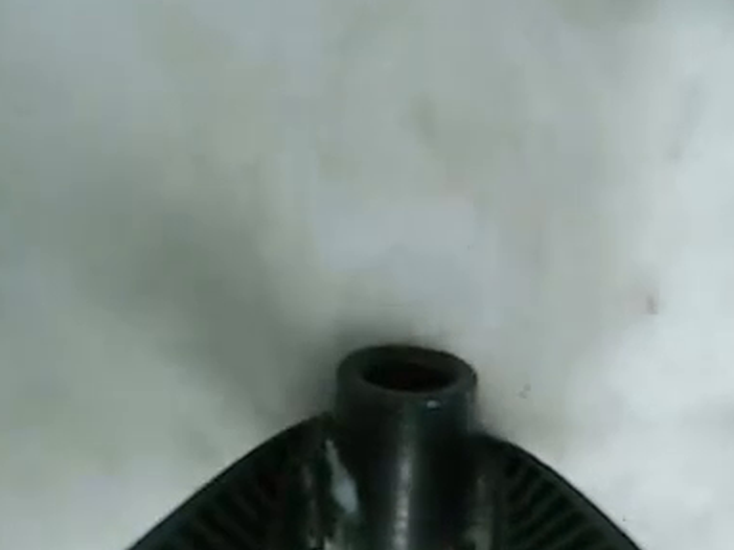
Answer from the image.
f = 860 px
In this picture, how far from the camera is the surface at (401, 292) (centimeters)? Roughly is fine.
10
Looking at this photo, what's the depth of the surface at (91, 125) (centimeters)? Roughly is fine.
10
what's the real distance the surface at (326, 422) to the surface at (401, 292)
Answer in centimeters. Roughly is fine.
2
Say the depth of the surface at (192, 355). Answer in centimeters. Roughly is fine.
11
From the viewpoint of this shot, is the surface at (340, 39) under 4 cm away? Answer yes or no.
No
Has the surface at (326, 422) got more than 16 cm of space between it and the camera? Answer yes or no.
No
